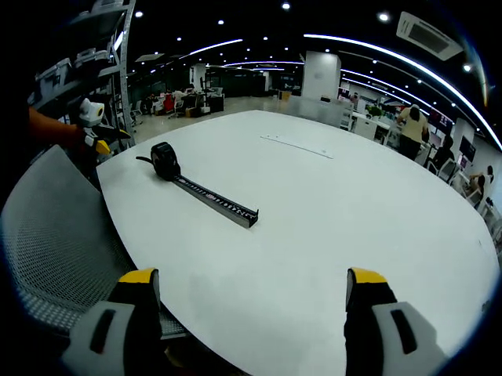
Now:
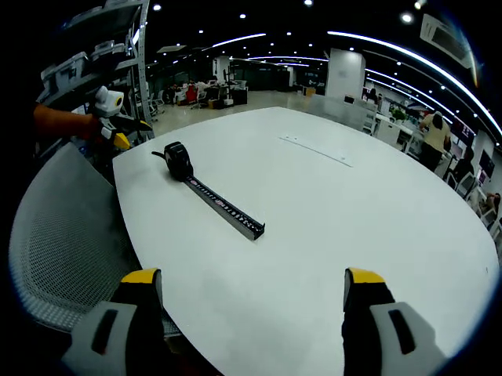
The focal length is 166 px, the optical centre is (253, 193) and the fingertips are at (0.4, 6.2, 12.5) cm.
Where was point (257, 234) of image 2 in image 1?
[252, 221]
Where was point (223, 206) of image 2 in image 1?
[214, 199]
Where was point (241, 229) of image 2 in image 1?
[235, 218]
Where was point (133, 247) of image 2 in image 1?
[125, 247]
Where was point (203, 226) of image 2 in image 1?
[195, 221]
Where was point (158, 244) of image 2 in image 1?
[151, 242]
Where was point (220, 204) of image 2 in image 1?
[210, 198]
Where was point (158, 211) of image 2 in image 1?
[148, 210]
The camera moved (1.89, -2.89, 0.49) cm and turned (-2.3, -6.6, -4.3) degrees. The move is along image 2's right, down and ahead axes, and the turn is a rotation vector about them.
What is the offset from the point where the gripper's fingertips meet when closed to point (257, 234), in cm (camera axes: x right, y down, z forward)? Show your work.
In image 1: (252, 221)
Lens distortion: too large to triangulate
Estimated depth ≈ 26.3 cm
Right of the camera ≈ 0.7 cm
Down from the camera ≈ 6.7 cm
From the fingertips = (right, down, depth) - fingertips = (0.7, 6.7, 26.3) - (0.4, 6.2, 12.5) = (0.3, 0.5, 13.8) cm
Between the fingers? no
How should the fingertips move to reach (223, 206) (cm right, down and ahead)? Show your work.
In image 1: (214, 199)
Lens distortion: small
With the camera's turn undone = (214, 199) rotated by (2.3, 6.6, 4.3) degrees = (234, 190)
Shift in y = 190 - 206 = -16 px
Pixels from centre = 190 - 193 = -3 px
Depth = (focal length · move down - pixels from centre · move ahead) / shift = (166 · (-2.89) - (-3) · 0.49) / (-16) = (-479.74 - (-1.47)) / (-16) = -478.27 / (-16) = 29.9 cm
Right of the camera ≈ -5.6 cm
Down from the camera ≈ 2.3 cm
From the fingertips = (right, down, depth) - fingertips = (-5.6, 2.3, 29.9) - (0.4, 6.2, 12.5) = (-6.0, -3.9, 17.4) cm
Between the fingers? no
